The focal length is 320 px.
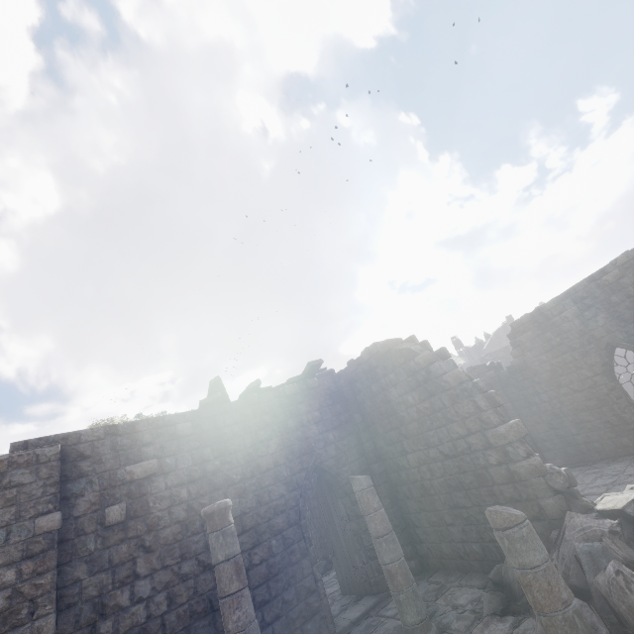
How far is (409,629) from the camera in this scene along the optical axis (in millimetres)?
6594

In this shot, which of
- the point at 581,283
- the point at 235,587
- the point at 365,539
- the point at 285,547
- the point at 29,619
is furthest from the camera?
the point at 581,283

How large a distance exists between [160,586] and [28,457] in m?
4.27

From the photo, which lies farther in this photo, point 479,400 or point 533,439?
point 533,439

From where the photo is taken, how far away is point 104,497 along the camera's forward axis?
7.76 m

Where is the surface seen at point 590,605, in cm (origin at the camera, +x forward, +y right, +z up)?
(488, 422, -445)

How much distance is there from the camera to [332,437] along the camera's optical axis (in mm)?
11391

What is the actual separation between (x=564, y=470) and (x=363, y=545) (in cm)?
624

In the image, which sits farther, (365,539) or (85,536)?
(365,539)

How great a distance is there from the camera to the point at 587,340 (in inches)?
545

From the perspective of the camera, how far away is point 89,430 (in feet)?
27.3

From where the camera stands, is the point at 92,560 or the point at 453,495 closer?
the point at 92,560

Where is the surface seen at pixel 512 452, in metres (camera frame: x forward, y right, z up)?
(7.54, 4.65, -3.22)

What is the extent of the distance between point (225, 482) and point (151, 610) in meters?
2.92

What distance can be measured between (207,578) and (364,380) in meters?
7.27

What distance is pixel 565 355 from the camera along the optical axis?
14.6 m

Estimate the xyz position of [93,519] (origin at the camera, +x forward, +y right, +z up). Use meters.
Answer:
(7.45, -5.25, -4.76)

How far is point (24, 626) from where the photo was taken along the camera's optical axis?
19.7 ft

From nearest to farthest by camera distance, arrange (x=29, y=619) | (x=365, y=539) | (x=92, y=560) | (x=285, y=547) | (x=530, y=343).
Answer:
(x=29, y=619)
(x=92, y=560)
(x=285, y=547)
(x=365, y=539)
(x=530, y=343)

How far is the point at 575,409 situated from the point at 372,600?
39.6 feet

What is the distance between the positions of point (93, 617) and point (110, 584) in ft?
1.77

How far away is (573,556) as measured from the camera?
5.94 m

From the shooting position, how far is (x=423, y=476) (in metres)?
9.72
